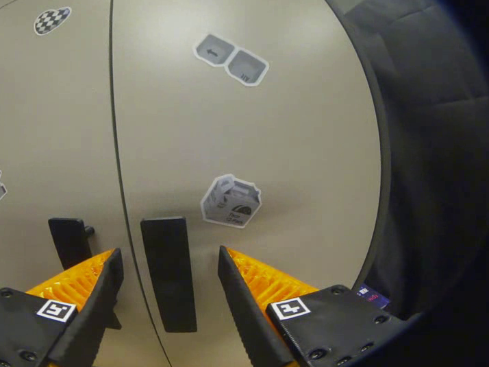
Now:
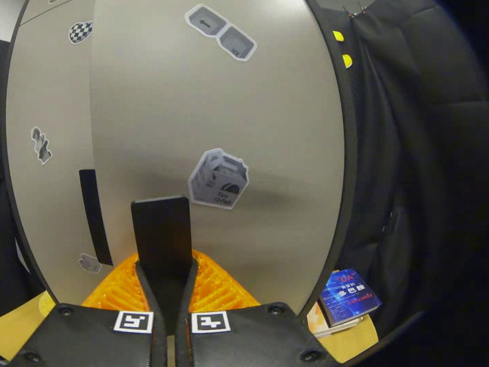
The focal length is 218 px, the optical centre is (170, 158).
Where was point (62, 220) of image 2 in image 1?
[31, 275]
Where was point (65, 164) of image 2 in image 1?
[25, 203]
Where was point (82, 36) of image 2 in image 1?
[51, 24]
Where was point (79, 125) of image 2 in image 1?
[40, 146]
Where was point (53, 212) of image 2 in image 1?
[18, 265]
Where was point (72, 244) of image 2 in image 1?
hidden
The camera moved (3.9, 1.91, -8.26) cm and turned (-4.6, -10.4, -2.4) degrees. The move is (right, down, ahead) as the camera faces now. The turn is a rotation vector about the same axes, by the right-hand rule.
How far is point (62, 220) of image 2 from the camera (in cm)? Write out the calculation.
Same point in image 1: (31, 275)
Lens distortion: too large to triangulate
Depth ≈ 29.5 cm
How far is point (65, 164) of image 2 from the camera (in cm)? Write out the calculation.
Same point in image 1: (25, 203)
Lens distortion: too large to triangulate
Depth ≈ 28.7 cm
